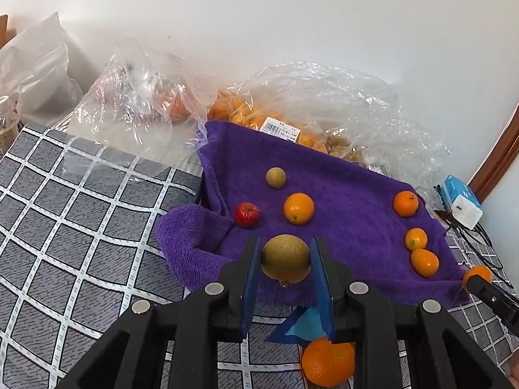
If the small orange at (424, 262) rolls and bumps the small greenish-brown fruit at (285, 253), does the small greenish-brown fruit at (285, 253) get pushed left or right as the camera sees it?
left
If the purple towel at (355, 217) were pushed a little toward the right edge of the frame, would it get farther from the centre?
yes
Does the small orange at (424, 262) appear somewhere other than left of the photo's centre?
yes
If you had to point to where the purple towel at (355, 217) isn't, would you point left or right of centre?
left
